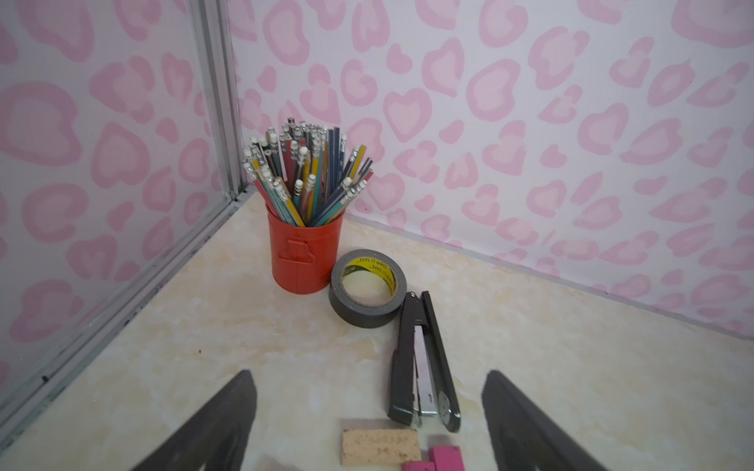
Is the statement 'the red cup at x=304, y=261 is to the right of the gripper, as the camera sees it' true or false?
false
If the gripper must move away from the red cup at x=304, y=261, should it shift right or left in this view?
right
